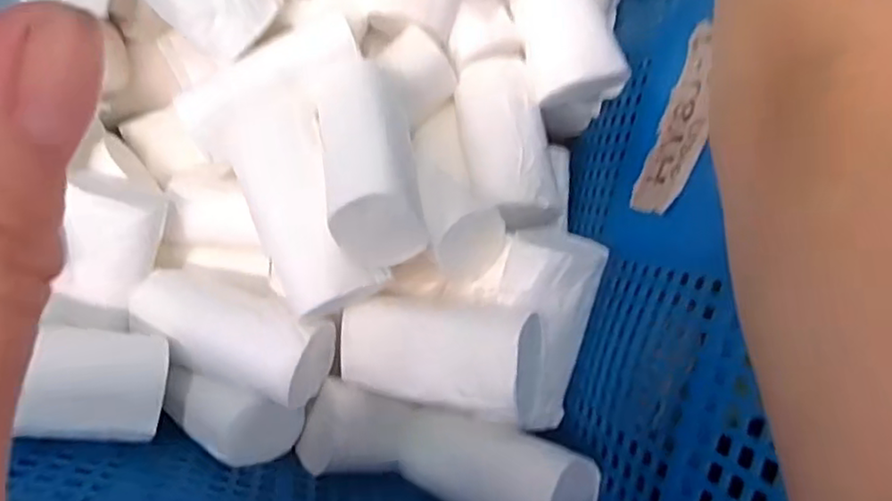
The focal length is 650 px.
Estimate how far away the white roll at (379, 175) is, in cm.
41.5
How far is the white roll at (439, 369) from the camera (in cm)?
42.8
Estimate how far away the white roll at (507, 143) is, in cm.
51.4
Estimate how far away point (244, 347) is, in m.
0.42
